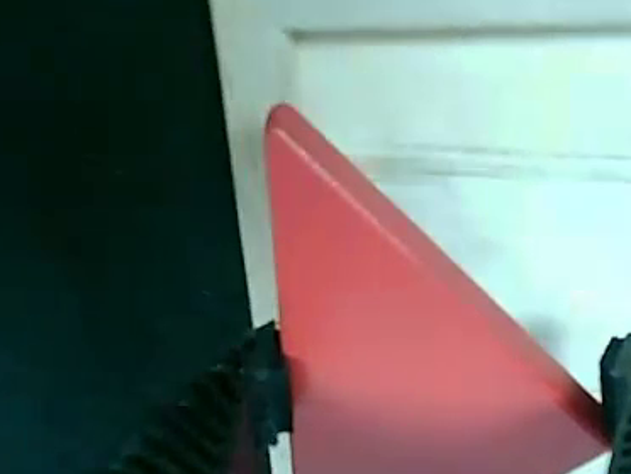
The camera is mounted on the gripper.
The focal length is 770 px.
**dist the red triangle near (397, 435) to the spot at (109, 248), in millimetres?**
63 millimetres.

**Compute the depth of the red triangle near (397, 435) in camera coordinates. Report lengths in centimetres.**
12.6 centimetres.

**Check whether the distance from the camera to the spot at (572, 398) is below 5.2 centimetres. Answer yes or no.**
No.

